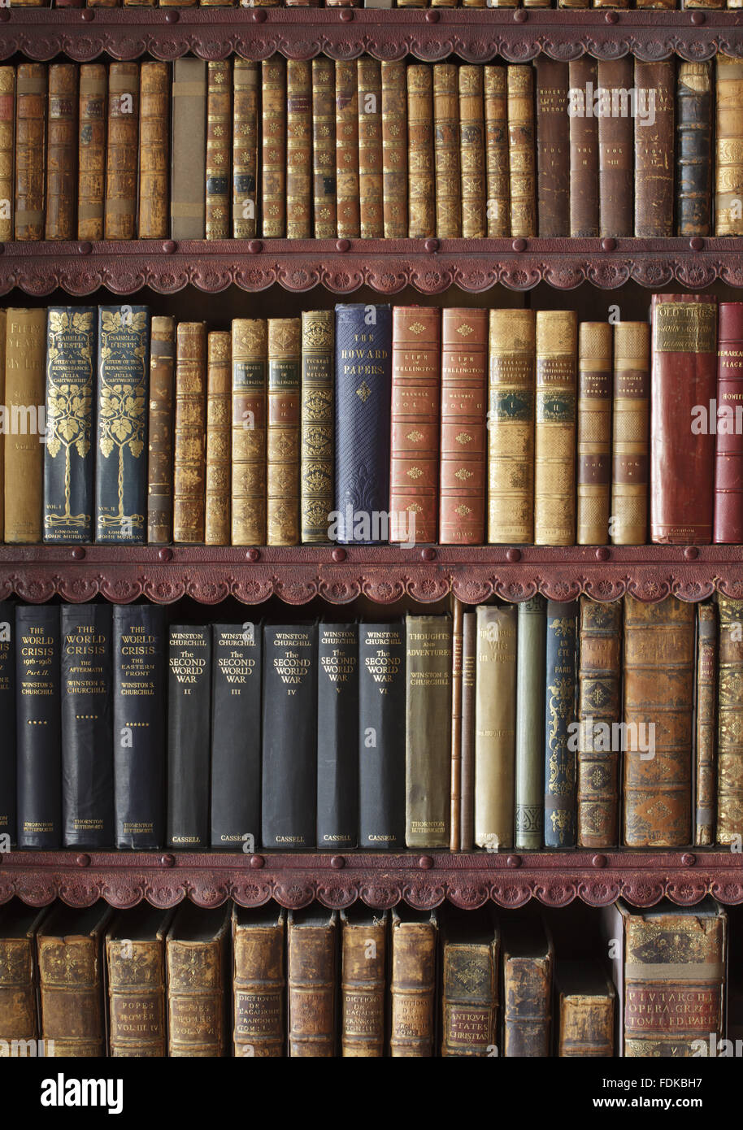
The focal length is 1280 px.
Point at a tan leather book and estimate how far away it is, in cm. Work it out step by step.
Location: (510, 425)
Endpoints: (510, 541), (513, 310)
Span in the image = sqrt((513 - 510)^2 + (541 - 310)^2) = 231 px
Actual span ≈ 22.7 cm
Distance from the camera = focal length * actual span / span in the image = 1280 * 22.7 / 231 = 125.8 cm
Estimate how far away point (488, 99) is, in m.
1.250
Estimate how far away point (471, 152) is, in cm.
124.8
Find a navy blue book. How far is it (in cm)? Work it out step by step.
Location: (362, 423)
Endpoints: (359, 544), (363, 306)
Span in the image = sqrt((363 - 359)^2 + (544 - 306)^2) = 238 px
Actual span ≈ 23.5 cm
Distance from the camera = focal length * actual span / span in the image = 1280 * 23.5 / 238 = 126.4 cm
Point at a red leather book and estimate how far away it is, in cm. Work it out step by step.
Location: (679, 418)
Endpoints: (679, 542), (684, 294)
Span in the image = sqrt((684 - 679)^2 + (542 - 294)^2) = 248 px
Actual span ≈ 24.4 cm
Distance from the camera = focal length * actual span / span in the image = 1280 * 24.4 / 248 = 125.9 cm
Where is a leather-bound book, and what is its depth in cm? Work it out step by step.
Location: (598, 721)
Endpoints: (597, 845), (601, 603)
Span in the image = sqrt((601 - 597)^2 + (845 - 603)^2) = 242 px
Actual span ≈ 24.1 cm
Distance from the camera = focal length * actual span / span in the image = 1280 * 24.1 / 242 = 127.5 cm
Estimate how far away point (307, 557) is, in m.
1.274
